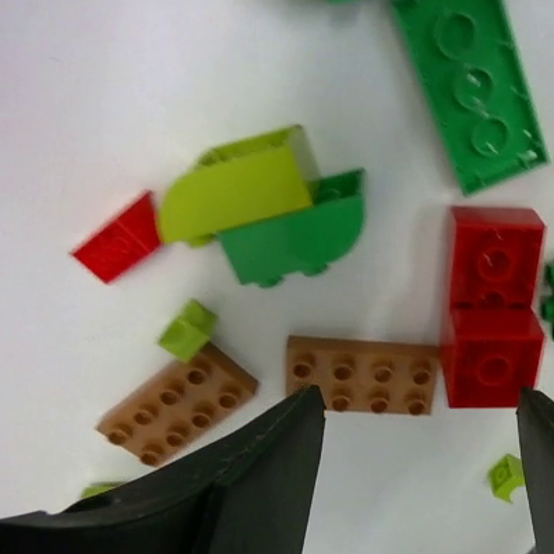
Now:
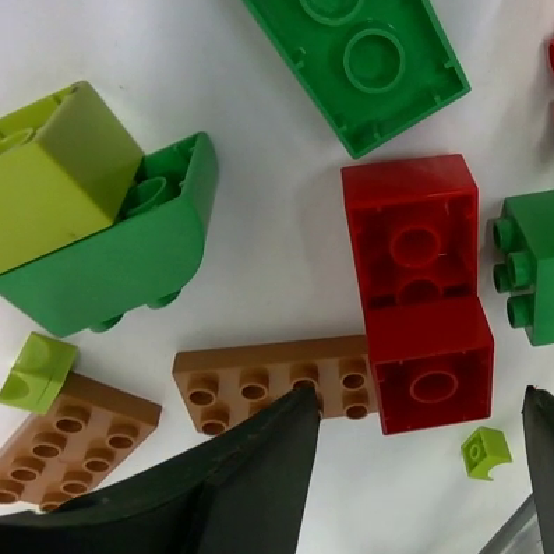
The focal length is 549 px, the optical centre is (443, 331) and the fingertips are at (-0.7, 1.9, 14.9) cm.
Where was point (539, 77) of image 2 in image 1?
out of view
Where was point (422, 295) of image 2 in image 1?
[492, 306]
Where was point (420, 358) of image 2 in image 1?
[492, 340]
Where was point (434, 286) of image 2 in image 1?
[503, 299]
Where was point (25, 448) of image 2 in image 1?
[154, 394]
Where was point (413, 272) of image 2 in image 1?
[490, 285]
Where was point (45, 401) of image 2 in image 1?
[190, 350]
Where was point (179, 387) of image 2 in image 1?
[286, 360]
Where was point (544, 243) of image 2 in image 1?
out of view
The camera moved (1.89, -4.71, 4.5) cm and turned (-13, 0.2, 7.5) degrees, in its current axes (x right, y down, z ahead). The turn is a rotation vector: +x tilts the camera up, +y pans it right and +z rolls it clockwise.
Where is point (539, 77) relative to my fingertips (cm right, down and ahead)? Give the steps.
Match in image 1: out of view, so can't triangulate
Depth ~ 13.6 cm
Right of the camera = (x - centre x) * depth / focal length = (539 - 443) * 13.6 / 549 = 2.4 cm
Down from the camera = (y - centre y) * depth / focal length = (77 - 331) * 13.6 / 549 = -6.3 cm
From the fingertips = (right, down, depth) - fingertips = (2.4, -6.3, 13.6) - (-0.7, 1.9, 14.9) = (3.1, -8.2, -1.3) cm
Between the fingers? no
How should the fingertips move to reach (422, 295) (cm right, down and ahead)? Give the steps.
Match in image 1: (492, 306)
Lens distortion: small
With the camera's turn undone = (492, 306) rotated by (13, -0.2, -7.5) degrees = (480, 172)
Parallax in y = 172 - 295 = -123 px
Pixels from centre = 172 - 331 = -159 px
Depth = (focal length * move down - pixels from centre * move ahead) / parallax = (549 * (-4.71) - (-159) * 4.5) / (-123) = (-2585.79 - (-715.5)) / (-123) = -1870.29 / (-123) = 15.2 cm
Right of the camera = (x - centre x) * depth / focal length = (422 - 443) * 15.2 / 549 = -0.6 cm
Down from the camera = (y - centre y) * depth / focal length = (295 - 331) * 15.2 / 549 = -1.0 cm
From the fingertips = (right, down, depth) - fingertips = (-0.6, -1.0, 15.2) - (-0.7, 1.9, 14.9) = (0.1, -2.9, 0.3) cm
Between the fingers? no
